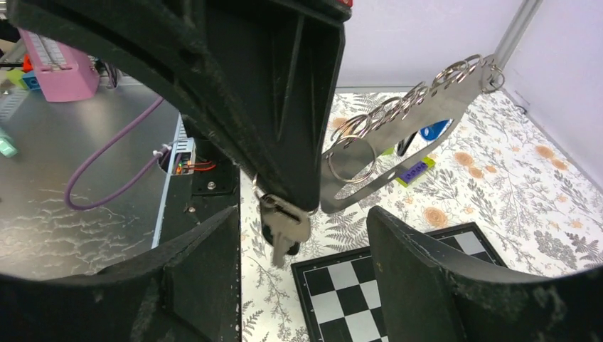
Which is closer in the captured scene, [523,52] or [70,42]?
[70,42]

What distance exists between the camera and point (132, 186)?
0.532 meters

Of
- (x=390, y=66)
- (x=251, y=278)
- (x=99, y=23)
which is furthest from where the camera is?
(x=390, y=66)

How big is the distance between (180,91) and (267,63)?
1.31 inches

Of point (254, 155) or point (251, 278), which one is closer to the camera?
point (254, 155)

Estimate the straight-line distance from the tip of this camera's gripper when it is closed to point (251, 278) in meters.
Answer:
0.328

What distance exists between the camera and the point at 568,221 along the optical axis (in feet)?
1.799

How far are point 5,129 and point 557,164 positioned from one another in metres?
1.133

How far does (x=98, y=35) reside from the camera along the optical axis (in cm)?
9.0

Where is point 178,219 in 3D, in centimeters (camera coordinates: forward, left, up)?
(49.1, 20.2, -7.2)

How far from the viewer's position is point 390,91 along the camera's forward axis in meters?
0.794

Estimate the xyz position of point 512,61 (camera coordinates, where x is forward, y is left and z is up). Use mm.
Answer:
(832, -569, 308)

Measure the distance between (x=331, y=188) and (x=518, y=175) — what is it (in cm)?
62.1

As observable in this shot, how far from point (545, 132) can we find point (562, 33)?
22.3 cm

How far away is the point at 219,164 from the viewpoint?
567 mm

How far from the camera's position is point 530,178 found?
61.4 cm

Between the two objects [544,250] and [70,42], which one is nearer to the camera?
[70,42]

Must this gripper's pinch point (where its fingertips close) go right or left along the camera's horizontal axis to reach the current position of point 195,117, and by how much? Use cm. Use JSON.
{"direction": "left", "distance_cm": 4.1}

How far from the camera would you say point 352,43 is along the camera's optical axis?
0.781m

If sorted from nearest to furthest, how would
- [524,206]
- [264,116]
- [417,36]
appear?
1. [264,116]
2. [524,206]
3. [417,36]

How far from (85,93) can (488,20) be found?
986 mm

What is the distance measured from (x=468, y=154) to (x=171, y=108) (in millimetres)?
652

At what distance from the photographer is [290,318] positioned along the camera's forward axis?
0.408m

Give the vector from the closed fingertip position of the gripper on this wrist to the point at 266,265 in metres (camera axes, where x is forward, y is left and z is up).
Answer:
(0.306, 0.056, -0.116)

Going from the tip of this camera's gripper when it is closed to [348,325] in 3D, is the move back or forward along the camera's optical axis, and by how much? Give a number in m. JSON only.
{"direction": "forward", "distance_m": 0.239}

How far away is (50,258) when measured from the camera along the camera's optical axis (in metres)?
0.437

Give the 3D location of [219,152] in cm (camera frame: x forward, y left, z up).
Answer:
(55.8, 15.4, 3.9)
